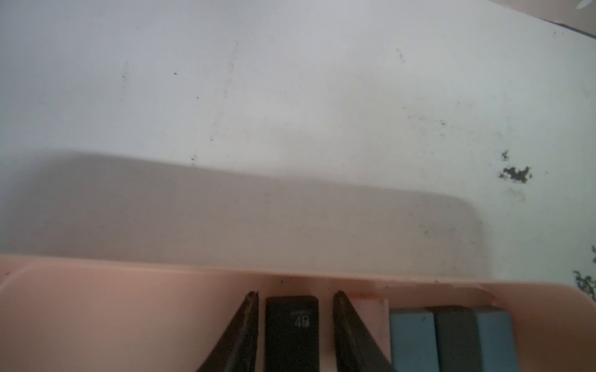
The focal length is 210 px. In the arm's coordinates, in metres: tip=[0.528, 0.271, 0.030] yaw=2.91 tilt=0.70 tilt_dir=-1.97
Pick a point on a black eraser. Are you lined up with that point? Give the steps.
Black eraser: at (292, 331)
Spot straight below the gripper: (297, 303)
Error right in the picture ≈ -0.003 m
Error up in the picture ≈ -0.009 m
Picture right, in the arm's axes = (cos(yaw), sin(yaw)) = (cos(2.91), sin(2.91)) = (-0.973, 0.230)
Picture up, in the arm's axes = (-sin(yaw), cos(yaw)) = (-0.230, -0.973)
Move = error right × picture right + error up × picture up = -0.003 × (-0.973, 0.230) + (-0.009) × (-0.230, -0.973) = (0.005, 0.008) m
New position = tip + move = (0.528, 0.271) + (0.005, 0.008) = (0.533, 0.279) m
Length of the move = √(0.005² + 0.008²) = 0.009 m
Lined up (within 0.02 m)? 0.009 < 0.02, so yes
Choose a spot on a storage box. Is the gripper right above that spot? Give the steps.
Storage box: at (129, 321)
Spot straight below the gripper: (297, 303)
Error right in the picture ≈ -0.072 m
Error up in the picture ≈ -0.007 m
Picture right, in the arm's axes = (cos(yaw), sin(yaw)) = (cos(2.91), sin(2.91)) = (-0.973, 0.230)
Picture up, in the arm's axes = (-sin(yaw), cos(yaw)) = (-0.230, -0.973)
Move = error right × picture right + error up × picture up = -0.072 × (-0.973, 0.230) + (-0.007) × (-0.230, -0.973) = (0.072, -0.010) m
New position = tip + move = (0.528, 0.271) + (0.072, -0.010) = (0.600, 0.261) m
Length of the move = √(0.072² + (-0.010)²) = 0.073 m
Lined up (within 0.02 m)? 0.073 ≥ 0.02, so no
